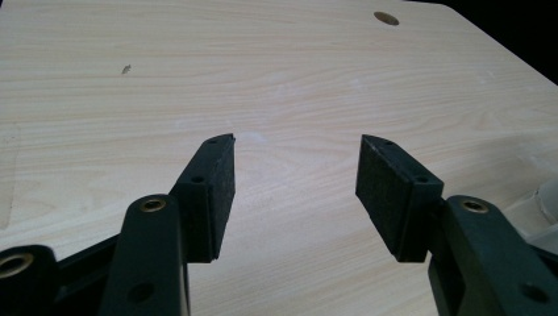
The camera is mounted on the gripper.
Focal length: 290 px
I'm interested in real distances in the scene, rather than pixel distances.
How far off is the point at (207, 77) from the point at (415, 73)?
Approximately 0.300 meters

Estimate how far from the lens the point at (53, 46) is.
Approximately 0.280 meters

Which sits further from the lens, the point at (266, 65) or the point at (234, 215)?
The point at (266, 65)

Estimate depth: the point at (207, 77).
Approximately 0.305 meters

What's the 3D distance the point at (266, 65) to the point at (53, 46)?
Approximately 0.218 meters

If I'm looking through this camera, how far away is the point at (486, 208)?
Approximately 0.072 meters

